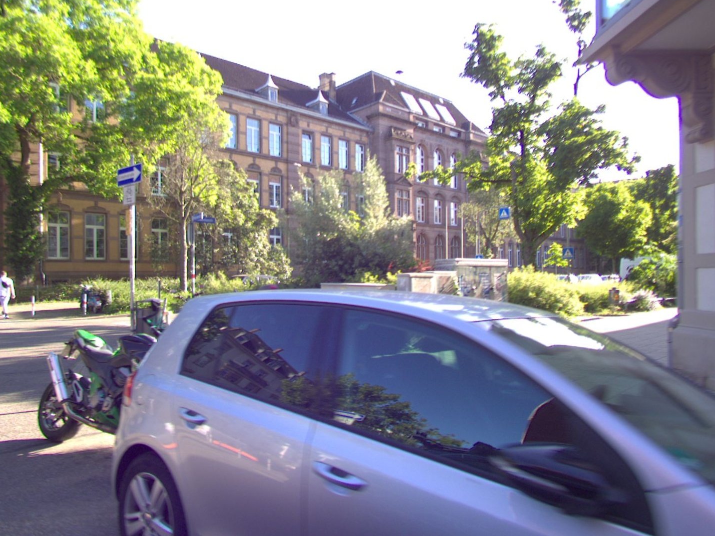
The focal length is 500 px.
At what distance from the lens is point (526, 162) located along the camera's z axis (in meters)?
23.1

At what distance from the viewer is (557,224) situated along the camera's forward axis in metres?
23.4

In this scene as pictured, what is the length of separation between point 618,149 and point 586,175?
1623 millimetres

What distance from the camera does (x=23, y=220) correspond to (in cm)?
2449

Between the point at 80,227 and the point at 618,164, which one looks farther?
the point at 80,227

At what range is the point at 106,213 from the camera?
103ft

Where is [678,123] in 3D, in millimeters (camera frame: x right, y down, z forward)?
(4113, -1826, 6877)

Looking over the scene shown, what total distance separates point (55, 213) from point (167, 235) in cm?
730

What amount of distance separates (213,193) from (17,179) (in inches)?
400

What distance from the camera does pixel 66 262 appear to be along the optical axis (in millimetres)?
29583

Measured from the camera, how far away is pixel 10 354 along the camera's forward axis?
350 inches

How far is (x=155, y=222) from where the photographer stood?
36.2m

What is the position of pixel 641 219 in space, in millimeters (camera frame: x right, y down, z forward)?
(16365, -2763, 30739)

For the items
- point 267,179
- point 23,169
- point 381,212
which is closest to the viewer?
point 381,212

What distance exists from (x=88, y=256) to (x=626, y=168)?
35.9 m

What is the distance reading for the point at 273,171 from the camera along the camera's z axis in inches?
1622

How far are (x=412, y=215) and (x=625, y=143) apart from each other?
11175 millimetres

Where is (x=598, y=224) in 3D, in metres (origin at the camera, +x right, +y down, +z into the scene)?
(13.96, -2.46, 30.68)

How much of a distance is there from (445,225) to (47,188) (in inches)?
1643

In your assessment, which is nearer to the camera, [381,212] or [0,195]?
[381,212]

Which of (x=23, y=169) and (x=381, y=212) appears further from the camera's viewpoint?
(x=23, y=169)

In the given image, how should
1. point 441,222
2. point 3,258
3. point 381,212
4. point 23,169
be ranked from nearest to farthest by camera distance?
point 381,212
point 23,169
point 3,258
point 441,222

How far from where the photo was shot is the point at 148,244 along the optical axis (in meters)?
33.4
